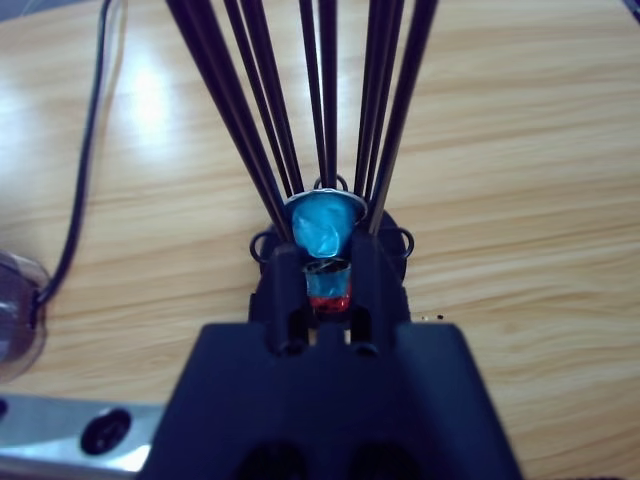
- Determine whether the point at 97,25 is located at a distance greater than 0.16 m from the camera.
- yes
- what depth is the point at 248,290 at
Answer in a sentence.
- I'd estimate 0.224 m.
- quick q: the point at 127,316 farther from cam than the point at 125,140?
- no
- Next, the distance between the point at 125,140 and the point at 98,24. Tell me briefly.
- Roughly 0.173 m.
